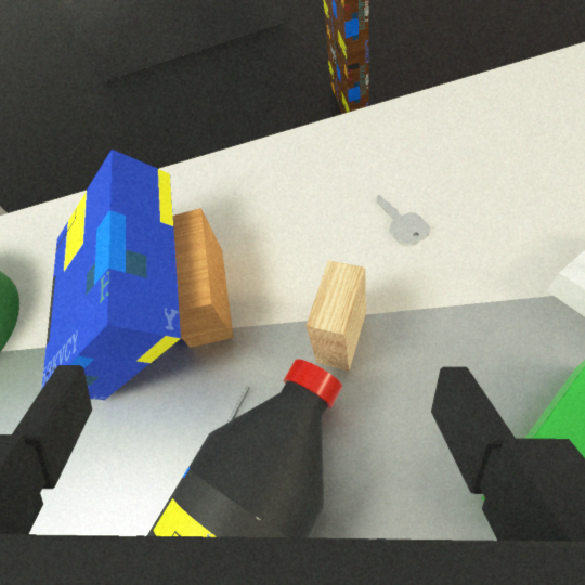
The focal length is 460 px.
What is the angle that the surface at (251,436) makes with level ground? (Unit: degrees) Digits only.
32
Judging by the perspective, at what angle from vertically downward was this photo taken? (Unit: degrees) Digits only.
30
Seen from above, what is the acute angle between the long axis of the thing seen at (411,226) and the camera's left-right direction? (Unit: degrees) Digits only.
60
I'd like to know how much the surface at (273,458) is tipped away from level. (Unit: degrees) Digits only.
33
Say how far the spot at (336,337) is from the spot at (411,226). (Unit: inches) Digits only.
5.0
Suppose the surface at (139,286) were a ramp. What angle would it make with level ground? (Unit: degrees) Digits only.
51
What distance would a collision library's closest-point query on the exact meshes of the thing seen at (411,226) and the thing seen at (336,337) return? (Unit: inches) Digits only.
2.3
